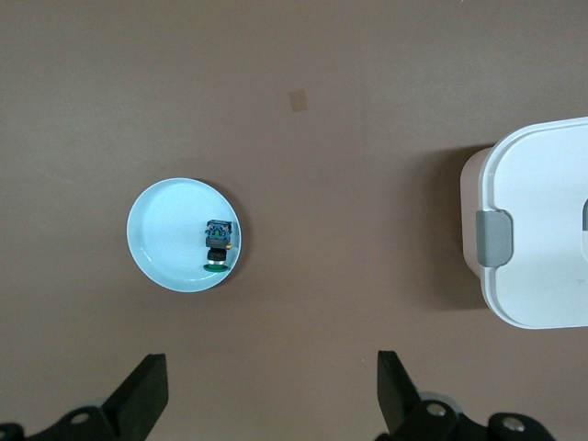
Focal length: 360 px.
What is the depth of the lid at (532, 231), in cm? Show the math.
Physical span ≈ 22.7 cm
Edges: (532, 126), (532, 327)
Span in the image = 327 - 126 = 201 px
Distance = focal length · physical span / span in the image = 360 · 22.7 / 201 = 40.7 cm
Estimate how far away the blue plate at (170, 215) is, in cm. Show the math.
Physical span ≈ 18.2 cm
Edges: (183, 178), (183, 291)
Span in the image = 291 - 178 = 113 px
Distance = focal length · physical span / span in the image = 360 · 18.2 / 113 = 58.0 cm
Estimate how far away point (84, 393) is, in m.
0.640
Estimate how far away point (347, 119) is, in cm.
53.0
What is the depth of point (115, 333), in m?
0.615
